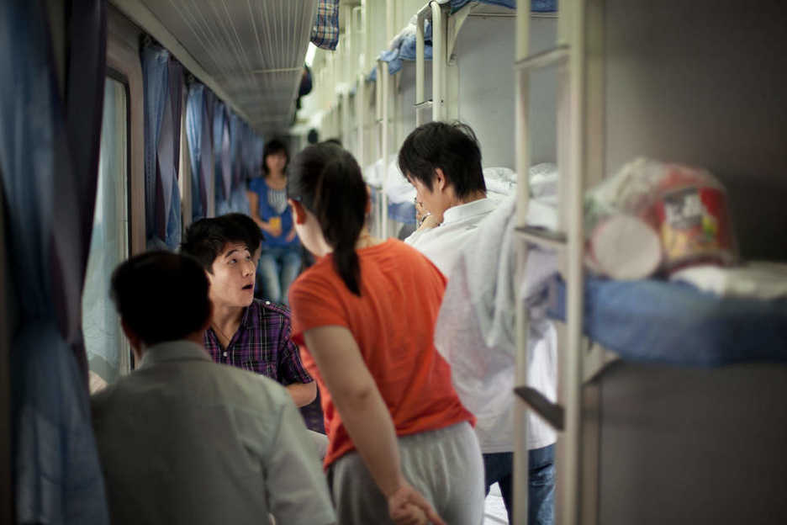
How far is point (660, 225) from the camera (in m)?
1.52
